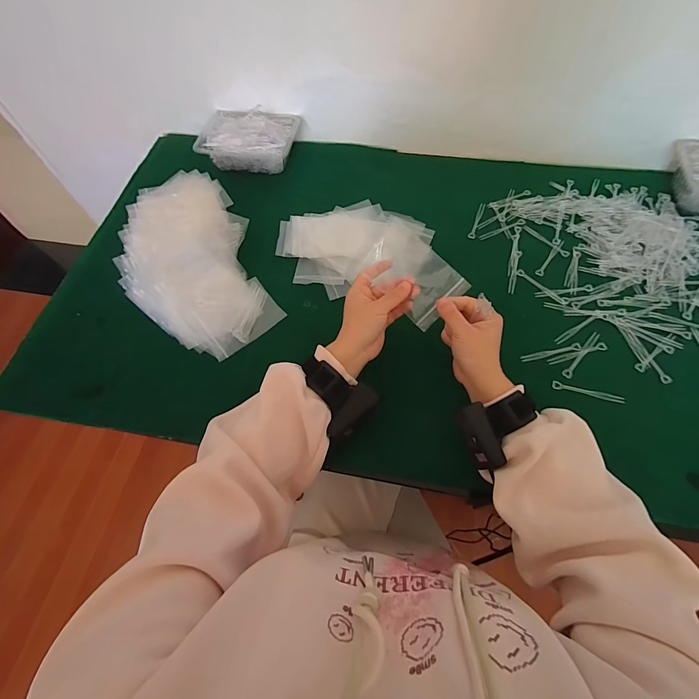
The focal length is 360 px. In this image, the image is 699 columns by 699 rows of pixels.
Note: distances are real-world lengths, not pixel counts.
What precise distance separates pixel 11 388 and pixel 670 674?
726mm

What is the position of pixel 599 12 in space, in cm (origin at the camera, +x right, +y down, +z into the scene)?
(43.3, -58.3, 62.6)

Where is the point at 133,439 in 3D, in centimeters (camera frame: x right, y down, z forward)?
(-72.4, 30.1, 121.1)

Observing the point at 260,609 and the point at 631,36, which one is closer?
the point at 260,609

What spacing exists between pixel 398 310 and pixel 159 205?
1.361 ft

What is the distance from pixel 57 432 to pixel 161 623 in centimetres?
131.4

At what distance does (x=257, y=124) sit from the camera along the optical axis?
2.161 ft

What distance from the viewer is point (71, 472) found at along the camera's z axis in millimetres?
1156

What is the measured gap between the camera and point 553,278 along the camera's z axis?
21.75 inches

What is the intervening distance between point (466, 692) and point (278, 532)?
23.6 cm

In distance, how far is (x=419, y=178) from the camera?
2.161ft

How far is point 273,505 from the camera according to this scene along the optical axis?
1.285ft

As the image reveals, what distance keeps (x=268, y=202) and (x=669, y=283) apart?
64.8 centimetres

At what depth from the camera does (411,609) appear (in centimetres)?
28.5

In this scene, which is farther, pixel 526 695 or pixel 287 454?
pixel 287 454

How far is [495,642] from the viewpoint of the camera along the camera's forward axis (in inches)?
10.05

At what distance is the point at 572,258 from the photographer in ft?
1.85

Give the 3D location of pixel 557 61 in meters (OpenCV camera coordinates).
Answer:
(0.373, -0.517, 0.648)

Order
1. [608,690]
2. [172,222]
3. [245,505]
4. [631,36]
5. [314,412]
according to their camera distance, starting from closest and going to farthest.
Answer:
1. [608,690]
2. [245,505]
3. [314,412]
4. [172,222]
5. [631,36]

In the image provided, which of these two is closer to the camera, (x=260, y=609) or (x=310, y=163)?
(x=260, y=609)

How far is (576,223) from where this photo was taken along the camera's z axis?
594 mm

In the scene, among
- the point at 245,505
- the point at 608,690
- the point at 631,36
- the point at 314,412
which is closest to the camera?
the point at 608,690

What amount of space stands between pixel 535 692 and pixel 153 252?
59.3 centimetres
